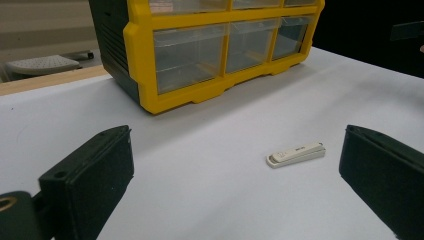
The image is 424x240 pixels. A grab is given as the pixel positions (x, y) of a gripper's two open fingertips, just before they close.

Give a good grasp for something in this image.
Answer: [[288, 146], [305, 168]]

